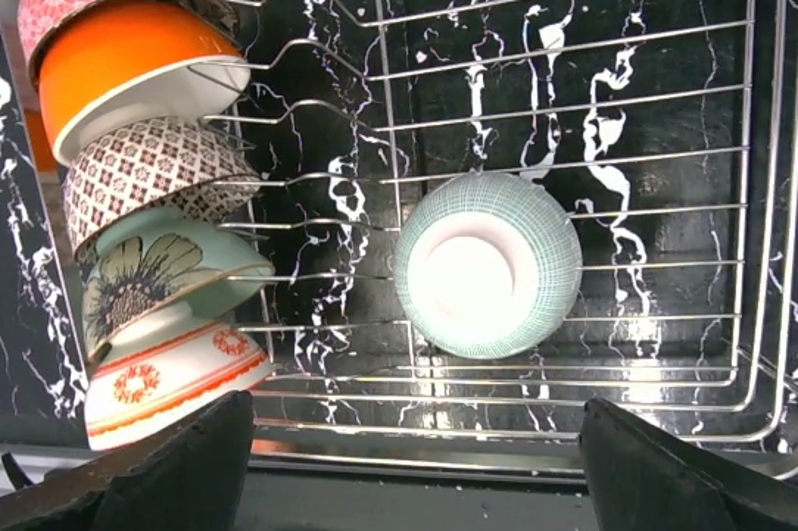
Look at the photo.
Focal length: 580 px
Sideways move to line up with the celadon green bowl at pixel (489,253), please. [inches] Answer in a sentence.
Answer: Laterally, the celadon green bowl at pixel (489,253) lies away from the gripper tips by 1.5 in to the right.
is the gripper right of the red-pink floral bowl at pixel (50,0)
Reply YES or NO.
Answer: YES
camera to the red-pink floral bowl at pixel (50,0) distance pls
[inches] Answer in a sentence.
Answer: From where the picture was taken, the red-pink floral bowl at pixel (50,0) is about 10.4 in away.
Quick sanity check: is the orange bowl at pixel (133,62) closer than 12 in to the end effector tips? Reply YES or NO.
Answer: YES
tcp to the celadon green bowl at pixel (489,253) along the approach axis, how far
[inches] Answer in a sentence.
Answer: The approach-axis offset between the TCP and the celadon green bowl at pixel (489,253) is 5.4 in.
